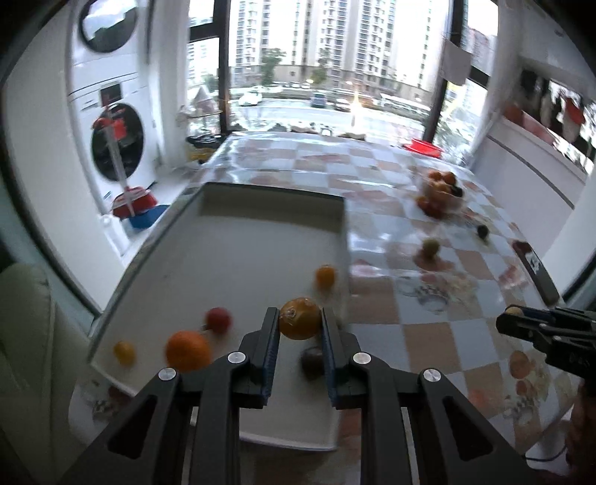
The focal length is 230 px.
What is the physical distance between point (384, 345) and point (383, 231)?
17.5 cm

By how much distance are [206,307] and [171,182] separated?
164.0cm

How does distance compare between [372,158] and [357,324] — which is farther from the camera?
[372,158]

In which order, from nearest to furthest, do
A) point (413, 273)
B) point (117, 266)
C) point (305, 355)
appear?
1. point (305, 355)
2. point (413, 273)
3. point (117, 266)

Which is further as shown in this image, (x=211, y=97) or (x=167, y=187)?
(x=167, y=187)

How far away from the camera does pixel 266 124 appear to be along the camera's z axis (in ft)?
5.521

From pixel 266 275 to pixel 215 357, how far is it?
10.3cm

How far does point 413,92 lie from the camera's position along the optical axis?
1614 mm

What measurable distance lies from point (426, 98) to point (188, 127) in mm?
2153

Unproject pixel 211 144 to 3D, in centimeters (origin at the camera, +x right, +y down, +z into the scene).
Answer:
(-64.1, -79.6, 142.7)

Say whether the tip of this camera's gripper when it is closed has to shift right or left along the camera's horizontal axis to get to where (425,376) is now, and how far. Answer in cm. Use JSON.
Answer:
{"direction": "right", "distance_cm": 4.3}

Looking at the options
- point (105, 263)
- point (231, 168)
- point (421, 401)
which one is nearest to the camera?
point (421, 401)

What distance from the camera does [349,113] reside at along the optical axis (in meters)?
2.009

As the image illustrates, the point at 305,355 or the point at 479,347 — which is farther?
the point at 479,347

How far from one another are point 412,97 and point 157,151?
2.375m

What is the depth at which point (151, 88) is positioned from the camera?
1.119 m

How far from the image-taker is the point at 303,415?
0.485 feet

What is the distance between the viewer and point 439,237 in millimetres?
322

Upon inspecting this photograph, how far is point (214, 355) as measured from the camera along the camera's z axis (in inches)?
6.90

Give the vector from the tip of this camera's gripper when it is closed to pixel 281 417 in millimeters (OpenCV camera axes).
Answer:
(-14, 89, 15)

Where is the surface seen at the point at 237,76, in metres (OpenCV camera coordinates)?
(-0.616, -1.767, 1.701)

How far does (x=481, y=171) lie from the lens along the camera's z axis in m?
1.441

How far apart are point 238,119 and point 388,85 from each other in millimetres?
1480

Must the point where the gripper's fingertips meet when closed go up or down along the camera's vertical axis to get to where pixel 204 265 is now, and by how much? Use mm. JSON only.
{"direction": "up", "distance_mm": 23}

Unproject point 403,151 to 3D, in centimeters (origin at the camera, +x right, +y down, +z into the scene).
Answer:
(31.8, -32.2, 60.9)

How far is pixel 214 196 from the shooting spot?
32.1 centimetres

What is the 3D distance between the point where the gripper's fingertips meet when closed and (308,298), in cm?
9.9
